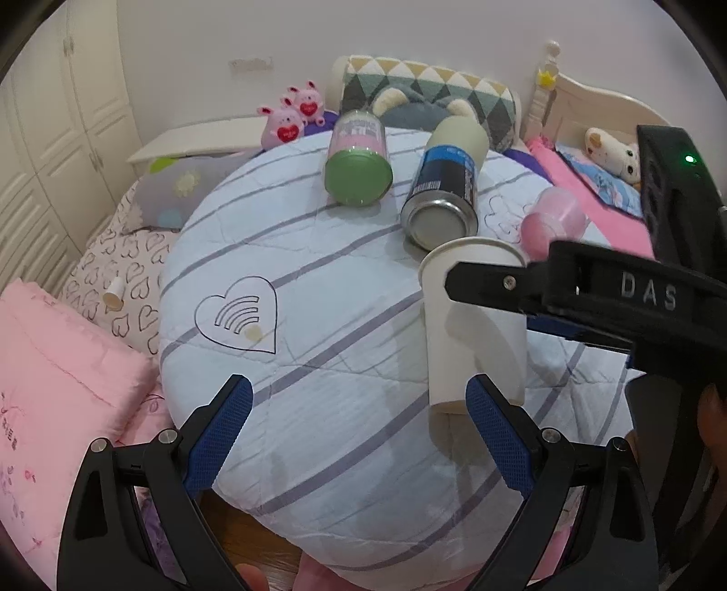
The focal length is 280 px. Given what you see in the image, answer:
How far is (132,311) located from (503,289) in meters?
0.927

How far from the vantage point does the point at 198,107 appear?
1.079 m

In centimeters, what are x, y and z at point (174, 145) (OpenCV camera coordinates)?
(-87.4, -73.3, 97.6)

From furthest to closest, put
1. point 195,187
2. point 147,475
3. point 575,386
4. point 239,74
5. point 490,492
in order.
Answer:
1. point 239,74
2. point 195,187
3. point 575,386
4. point 490,492
5. point 147,475

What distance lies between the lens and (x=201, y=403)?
5.71 inches

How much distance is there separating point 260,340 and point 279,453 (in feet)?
0.238

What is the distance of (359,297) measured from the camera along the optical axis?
0.653 feet

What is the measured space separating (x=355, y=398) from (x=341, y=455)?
0.035 meters

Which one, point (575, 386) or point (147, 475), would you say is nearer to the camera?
point (147, 475)

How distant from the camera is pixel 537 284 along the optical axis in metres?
0.081

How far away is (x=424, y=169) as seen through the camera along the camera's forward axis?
0.747ft

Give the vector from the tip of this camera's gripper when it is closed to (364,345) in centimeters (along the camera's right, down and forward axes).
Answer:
(0.5, -0.5, 4.6)

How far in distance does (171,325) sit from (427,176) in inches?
9.26

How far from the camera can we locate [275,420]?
5.65 inches

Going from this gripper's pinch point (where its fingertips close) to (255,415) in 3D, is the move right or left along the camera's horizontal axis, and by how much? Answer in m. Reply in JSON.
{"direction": "left", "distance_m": 0.059}

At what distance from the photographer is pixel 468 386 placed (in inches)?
4.19

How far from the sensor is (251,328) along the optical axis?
0.582 ft

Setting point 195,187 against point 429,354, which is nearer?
point 429,354

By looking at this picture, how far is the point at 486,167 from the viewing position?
35.2 cm

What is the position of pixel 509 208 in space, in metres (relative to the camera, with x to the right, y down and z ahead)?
(0.184, -0.110, 0.292)

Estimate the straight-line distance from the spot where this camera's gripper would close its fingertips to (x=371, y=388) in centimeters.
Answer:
3.5

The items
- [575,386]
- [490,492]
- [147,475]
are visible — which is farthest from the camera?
[575,386]

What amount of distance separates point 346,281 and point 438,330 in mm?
89

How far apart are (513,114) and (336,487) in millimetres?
1185

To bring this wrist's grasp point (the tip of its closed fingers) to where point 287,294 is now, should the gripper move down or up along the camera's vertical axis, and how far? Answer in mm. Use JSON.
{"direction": "up", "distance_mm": 38}

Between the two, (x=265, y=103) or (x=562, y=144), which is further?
(x=265, y=103)

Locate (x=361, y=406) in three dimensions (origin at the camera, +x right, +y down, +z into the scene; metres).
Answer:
(0.002, 0.062, 0.152)
